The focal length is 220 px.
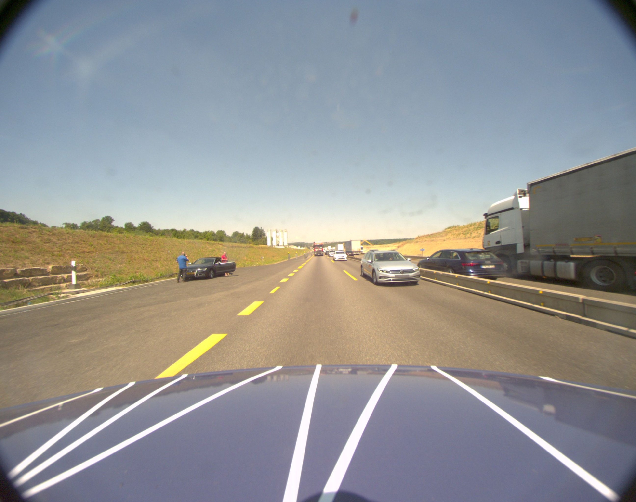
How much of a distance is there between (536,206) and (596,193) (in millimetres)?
1934

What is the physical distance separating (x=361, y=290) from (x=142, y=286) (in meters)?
11.5

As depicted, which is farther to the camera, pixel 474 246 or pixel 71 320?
pixel 474 246

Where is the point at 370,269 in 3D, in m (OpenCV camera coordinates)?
(2.44, 0.76, 10.56)

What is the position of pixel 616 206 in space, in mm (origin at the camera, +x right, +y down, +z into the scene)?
(8427, -1321, 6319)

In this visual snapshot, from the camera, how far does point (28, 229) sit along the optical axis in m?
11.9

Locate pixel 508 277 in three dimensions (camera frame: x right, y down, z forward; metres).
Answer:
(6.33, 0.80, 7.49)

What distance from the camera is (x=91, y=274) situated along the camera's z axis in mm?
11783

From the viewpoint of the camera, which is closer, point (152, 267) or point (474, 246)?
point (152, 267)

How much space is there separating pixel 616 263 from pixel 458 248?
2332 inches

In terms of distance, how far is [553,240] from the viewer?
26.4 ft

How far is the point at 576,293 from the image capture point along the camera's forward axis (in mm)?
7150

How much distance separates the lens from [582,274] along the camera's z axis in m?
7.22

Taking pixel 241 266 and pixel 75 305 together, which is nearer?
pixel 75 305

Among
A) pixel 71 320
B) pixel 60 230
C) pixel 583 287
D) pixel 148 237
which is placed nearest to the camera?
pixel 71 320

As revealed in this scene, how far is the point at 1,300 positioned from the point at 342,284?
12.7 metres

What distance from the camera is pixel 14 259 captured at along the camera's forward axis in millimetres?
9661

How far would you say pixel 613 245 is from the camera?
253 inches

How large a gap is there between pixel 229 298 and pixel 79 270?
371 inches

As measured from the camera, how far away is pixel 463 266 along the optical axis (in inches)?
340

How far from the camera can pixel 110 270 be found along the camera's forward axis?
1283cm

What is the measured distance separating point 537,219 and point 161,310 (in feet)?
45.3

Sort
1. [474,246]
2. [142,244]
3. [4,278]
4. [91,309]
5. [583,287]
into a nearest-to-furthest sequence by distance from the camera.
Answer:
1. [91,309]
2. [583,287]
3. [4,278]
4. [142,244]
5. [474,246]
